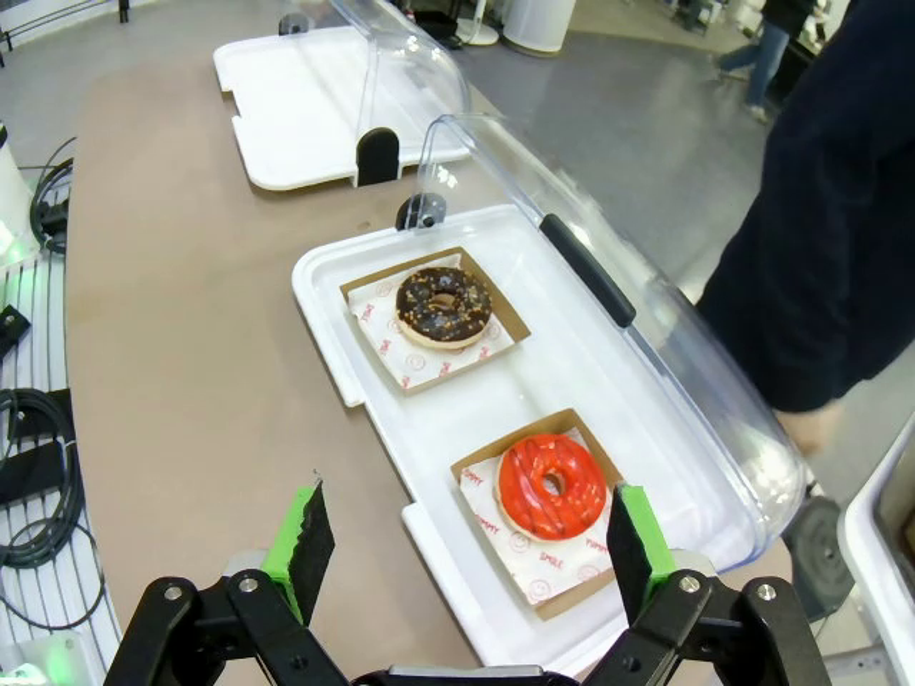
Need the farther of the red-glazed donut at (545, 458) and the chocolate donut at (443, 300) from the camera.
The farther one is the chocolate donut.

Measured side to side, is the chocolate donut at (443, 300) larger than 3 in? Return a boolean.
True

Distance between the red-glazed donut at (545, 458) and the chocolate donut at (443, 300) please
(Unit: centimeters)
Just about 18.1 cm.

